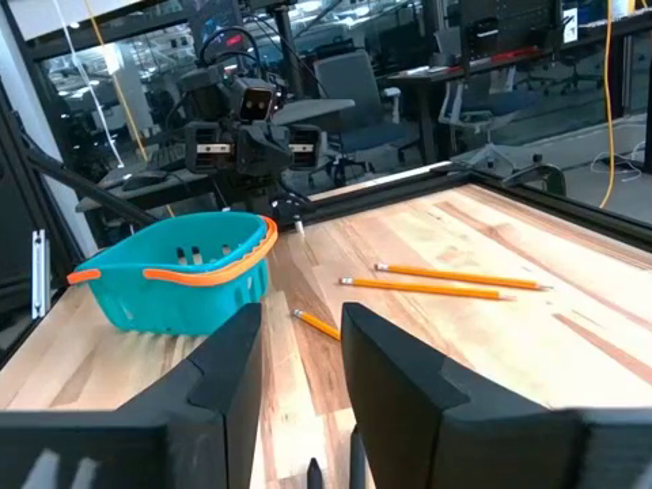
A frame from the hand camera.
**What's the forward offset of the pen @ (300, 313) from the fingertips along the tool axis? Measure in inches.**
13.5

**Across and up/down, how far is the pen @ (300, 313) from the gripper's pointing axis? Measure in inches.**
right: 1.3, down: 7.5

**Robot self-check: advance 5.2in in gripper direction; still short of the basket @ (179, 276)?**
yes

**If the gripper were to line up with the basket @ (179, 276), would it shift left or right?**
left

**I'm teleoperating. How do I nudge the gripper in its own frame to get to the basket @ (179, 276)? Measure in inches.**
left: 3.7, down: 5.0, forward: 12.0

